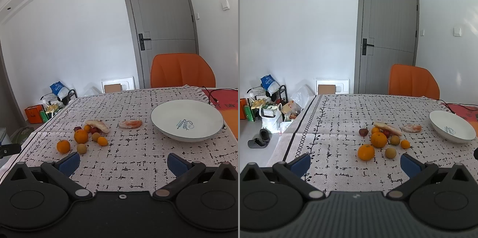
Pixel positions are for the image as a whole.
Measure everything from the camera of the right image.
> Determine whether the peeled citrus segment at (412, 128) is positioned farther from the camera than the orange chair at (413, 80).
no
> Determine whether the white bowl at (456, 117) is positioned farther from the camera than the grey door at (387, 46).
no
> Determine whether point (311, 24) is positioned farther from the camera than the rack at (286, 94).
no
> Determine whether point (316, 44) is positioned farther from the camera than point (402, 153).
yes
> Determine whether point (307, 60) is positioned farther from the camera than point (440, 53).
yes
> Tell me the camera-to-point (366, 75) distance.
1.82 metres
